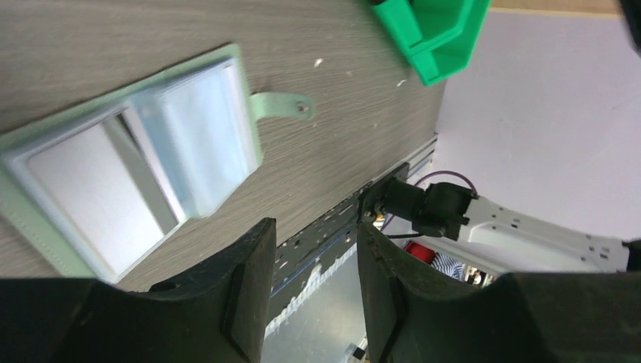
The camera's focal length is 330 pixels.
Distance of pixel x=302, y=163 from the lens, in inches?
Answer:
About 13.7 in.
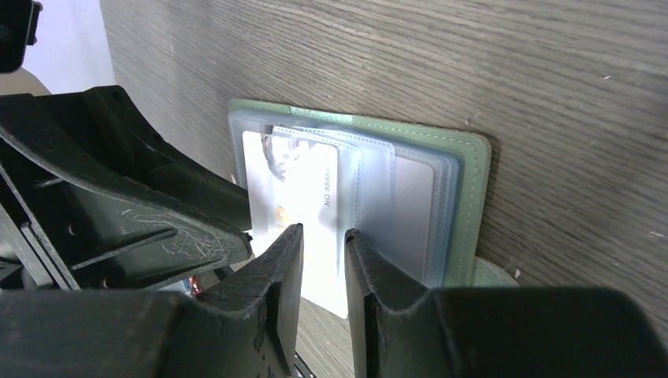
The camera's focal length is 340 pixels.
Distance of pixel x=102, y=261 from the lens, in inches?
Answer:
About 6.4 in.
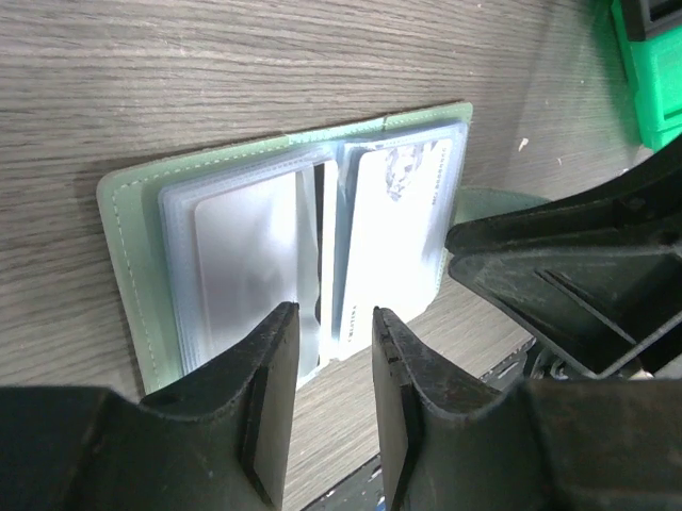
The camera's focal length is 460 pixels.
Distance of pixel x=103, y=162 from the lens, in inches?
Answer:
About 4.3 in.
